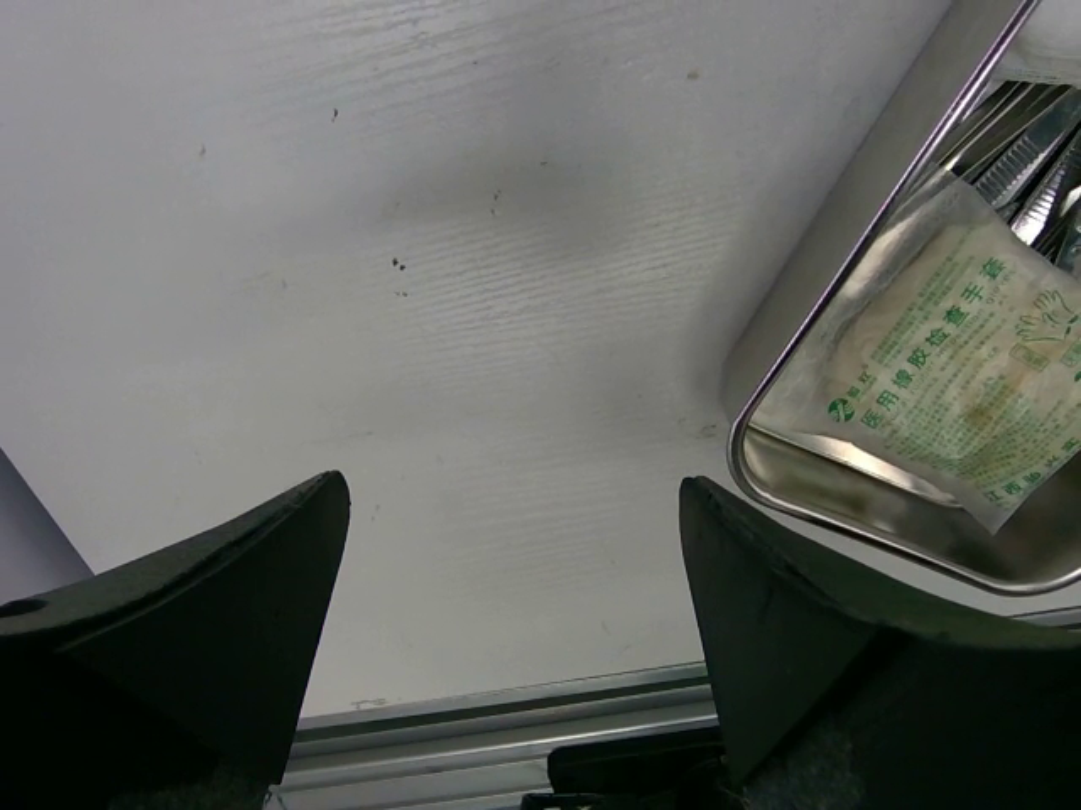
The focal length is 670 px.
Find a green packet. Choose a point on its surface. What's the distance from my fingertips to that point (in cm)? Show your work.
Where the fingertips would meet: pixel (514, 489), depth ≈ 14.9 cm
Green packet: pixel (939, 363), depth ≈ 22.1 cm
Ahead = object depth − fingertip depth = 22.1 − 14.9 = 7.2 cm
Right of the fingertips ≈ 14.0 cm
Down from the fingertips ≈ -3.4 cm
Total distance = √(ahead² + right² + down²) = √(7.2² + 14.0² + (-3.4)²) = 16.1 cm
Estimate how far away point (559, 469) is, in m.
0.28
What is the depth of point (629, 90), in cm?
20.5
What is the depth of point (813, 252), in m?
0.21
